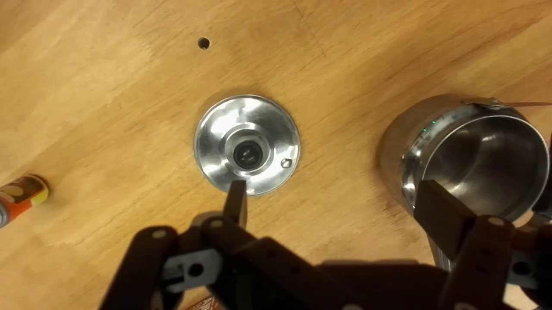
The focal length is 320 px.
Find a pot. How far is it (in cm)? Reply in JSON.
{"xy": [399, 150], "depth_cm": 25.8}
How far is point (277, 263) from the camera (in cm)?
8.6
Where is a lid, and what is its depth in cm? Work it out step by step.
Location: (247, 144)
Edges: (194, 145), (299, 145)
Size in pixels = 299 - 194 = 105 px
Actual size: about 9.4 cm
Depth = focal length * actual size / size in pixels = 320 * 9.4 / 105 = 28.6 cm
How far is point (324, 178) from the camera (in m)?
0.307
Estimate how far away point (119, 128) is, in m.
0.281
